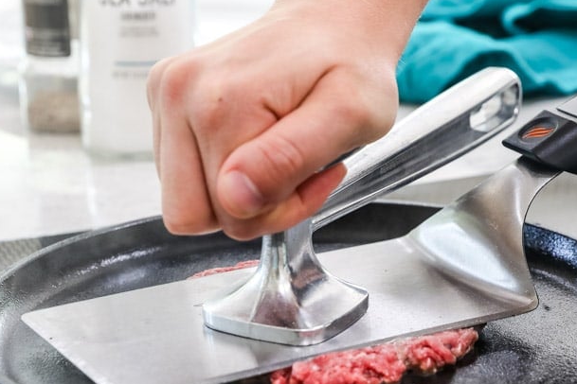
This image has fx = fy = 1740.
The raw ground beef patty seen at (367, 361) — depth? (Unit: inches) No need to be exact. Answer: Around 26 in.
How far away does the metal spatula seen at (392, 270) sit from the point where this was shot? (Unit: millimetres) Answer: Around 721 mm.
